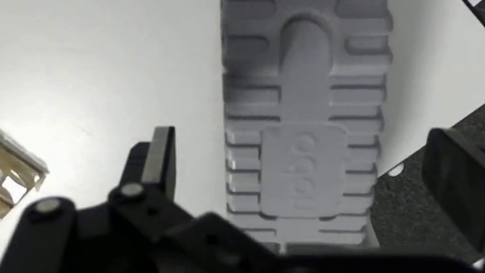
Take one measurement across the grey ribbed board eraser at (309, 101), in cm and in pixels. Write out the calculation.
Actual size ≈ 4.9 cm
Opposite edges: (225, 104), (383, 99)
Size in the image = √((383 - 225)² + (104 - 99)²) = 158 px
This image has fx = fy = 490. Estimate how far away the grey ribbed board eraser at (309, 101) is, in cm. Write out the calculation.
Distance from the camera = focal length × actual size / size in the image = 490 × 4.9 / 158 = 15.2 cm
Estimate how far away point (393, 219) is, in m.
1.147
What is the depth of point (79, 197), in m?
0.240
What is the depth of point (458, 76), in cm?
20.4
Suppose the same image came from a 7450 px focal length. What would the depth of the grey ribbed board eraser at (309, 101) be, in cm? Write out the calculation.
Distance from the camera = focal length × actual size / size in the image = 7450 × 4.9 / 158 = 231.0 cm
